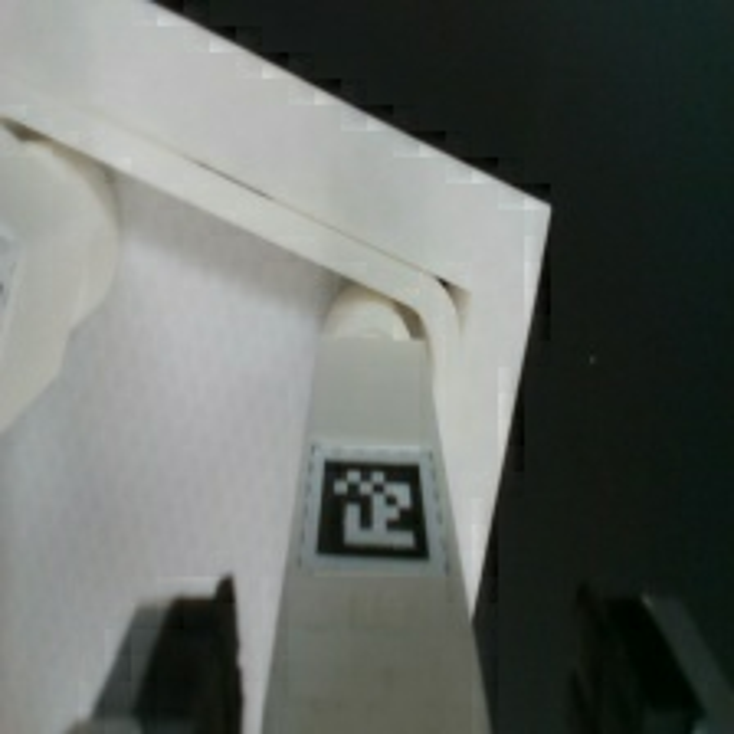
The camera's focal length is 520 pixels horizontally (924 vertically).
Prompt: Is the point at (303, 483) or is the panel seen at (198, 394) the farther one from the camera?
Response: panel seen at (198, 394)

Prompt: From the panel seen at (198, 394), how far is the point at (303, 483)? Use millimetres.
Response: 100

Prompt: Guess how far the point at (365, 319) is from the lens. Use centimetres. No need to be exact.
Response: 16

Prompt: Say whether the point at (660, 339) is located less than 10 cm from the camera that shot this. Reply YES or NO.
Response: NO

